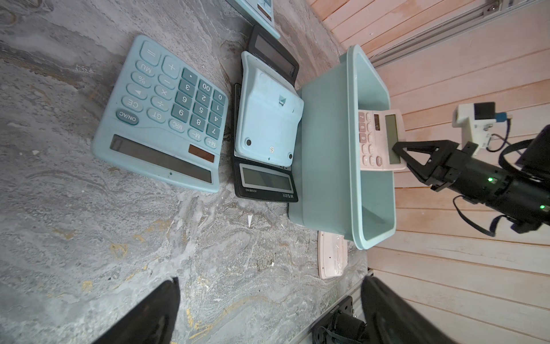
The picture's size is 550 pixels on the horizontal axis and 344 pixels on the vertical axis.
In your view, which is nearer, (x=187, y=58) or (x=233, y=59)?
(x=187, y=58)

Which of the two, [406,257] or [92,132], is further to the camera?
[406,257]

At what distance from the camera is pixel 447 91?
0.594 meters

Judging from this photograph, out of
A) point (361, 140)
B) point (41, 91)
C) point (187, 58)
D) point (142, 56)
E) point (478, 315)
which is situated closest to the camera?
point (41, 91)

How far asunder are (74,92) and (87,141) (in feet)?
0.137

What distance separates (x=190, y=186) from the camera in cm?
19.6

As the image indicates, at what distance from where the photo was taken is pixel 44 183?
0.158 m

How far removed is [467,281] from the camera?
545mm

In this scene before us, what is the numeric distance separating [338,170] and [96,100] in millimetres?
291

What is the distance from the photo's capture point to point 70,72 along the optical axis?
17.2 cm

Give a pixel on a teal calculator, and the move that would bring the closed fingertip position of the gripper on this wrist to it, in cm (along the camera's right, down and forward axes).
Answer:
(161, 113), offset (-11.2, -11.1, 10.4)

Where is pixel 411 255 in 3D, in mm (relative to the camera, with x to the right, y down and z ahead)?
(467, 245, 634)

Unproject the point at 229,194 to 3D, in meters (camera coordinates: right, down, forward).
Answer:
(-0.059, 0.026, 0.282)

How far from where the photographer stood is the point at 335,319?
0.451 m

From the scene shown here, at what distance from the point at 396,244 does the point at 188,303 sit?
2.271 ft

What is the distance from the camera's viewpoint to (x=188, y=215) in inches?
9.41

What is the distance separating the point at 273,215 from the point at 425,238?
1.869 ft

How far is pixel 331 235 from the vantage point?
0.446m
